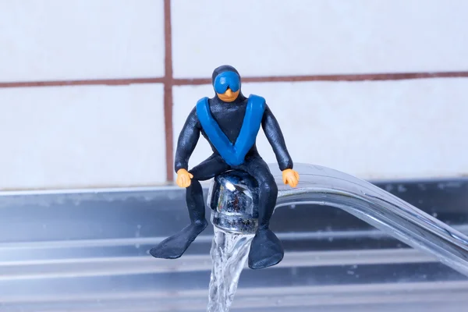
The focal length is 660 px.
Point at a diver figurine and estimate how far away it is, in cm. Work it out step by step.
Position in the image: (228, 154)
Edges: (232, 67), (249, 267)
Size in pixels = √((249 − 232)² + (267 − 67)²) = 201 px
Actual size ≈ 9.2 cm
Depth = focal length × actual size / size in pixels = 660 × 9.2 / 201 = 30.2 cm
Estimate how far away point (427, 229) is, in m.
0.40
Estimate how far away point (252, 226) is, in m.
0.32
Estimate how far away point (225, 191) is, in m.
0.32
